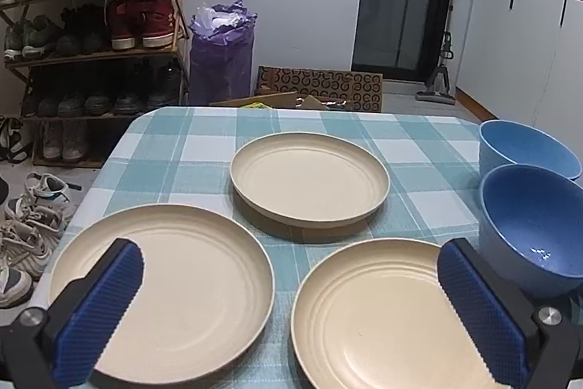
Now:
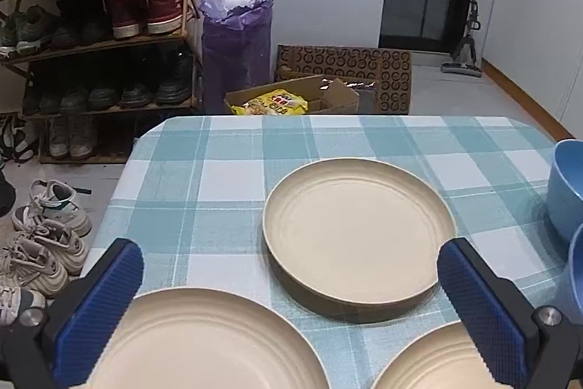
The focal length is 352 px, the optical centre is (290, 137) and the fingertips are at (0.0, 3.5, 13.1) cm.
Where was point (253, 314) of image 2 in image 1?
[216, 226]
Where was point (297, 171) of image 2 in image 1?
[260, 139]
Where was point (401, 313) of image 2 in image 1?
[340, 239]
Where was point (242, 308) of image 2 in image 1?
[207, 221]
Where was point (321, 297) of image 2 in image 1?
[273, 221]
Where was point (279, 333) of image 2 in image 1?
[235, 237]
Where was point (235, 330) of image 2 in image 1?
[201, 238]
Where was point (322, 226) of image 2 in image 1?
[278, 178]
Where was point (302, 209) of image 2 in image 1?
[263, 166]
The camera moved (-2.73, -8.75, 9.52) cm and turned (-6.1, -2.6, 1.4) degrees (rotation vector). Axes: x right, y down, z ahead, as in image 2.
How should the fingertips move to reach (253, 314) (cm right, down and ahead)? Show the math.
Match in image 1: (216, 226)
Lens distortion: too large to triangulate
Depth ≈ 25.1 cm
Right of the camera ≈ -2.9 cm
Down from the camera ≈ 13.9 cm
Offset = (right, down, depth) − fingertips = (-2.9, 13.9, 25.1) − (0.0, 3.5, 13.1) = (-2.9, 10.4, 12.0) cm
Between the fingers? no
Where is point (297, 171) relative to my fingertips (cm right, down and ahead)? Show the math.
Match in image 1: (260, 139)
Lens distortion: small
Corrected for the turn = (260, 139) rotated by (6.1, 2.6, -1.4) degrees = (276, 102)
Parallax in y = 102 − 171 = -69 px
Pixels from centre = 102 − 137 = -35 px
Depth = (focal length × move down − pixels from centre × move ahead) ÷ parallax = (352 × (-8.75) − (-35) × 9.52) ÷ (-69) = (-3080 − (-333.2)) ÷ (-69) = -2746.8 ÷ (-69) = 39.8 cm
Right of the camera = (x − centre x) × depth ÷ focal length = (297 − 290) × 39.8 ÷ 352 = 0.8 cm
Down from the camera = (y − centre y) × depth ÷ focal length = (171 − 137) × 39.8 ÷ 352 = 3.8 cm
Offset = (right, down, depth) − fingertips = (0.8, 3.8, 39.8) − (0.0, 3.5, 13.1) = (0.8, 0.3, 26.7) cm
Between the fingers? no
